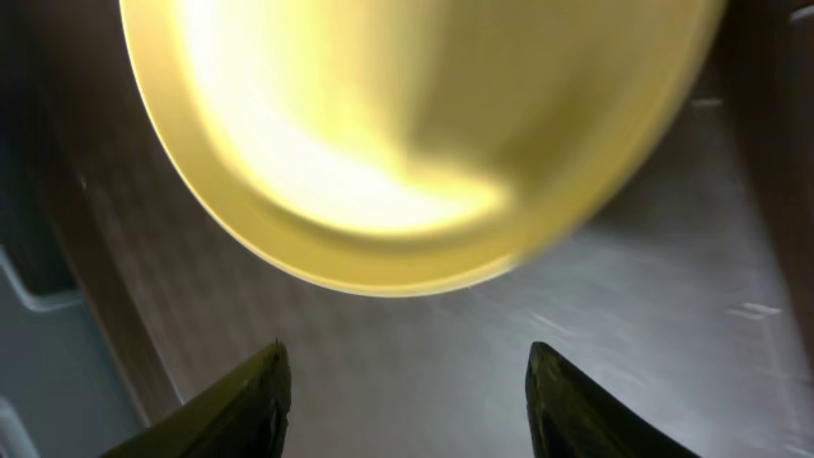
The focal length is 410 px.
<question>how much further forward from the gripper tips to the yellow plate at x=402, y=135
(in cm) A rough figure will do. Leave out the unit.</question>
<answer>7</answer>
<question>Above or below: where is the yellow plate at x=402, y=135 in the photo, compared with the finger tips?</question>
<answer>above</answer>
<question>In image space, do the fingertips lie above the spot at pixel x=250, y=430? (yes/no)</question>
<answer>yes</answer>
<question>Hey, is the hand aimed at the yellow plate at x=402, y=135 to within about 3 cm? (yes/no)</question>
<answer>no</answer>
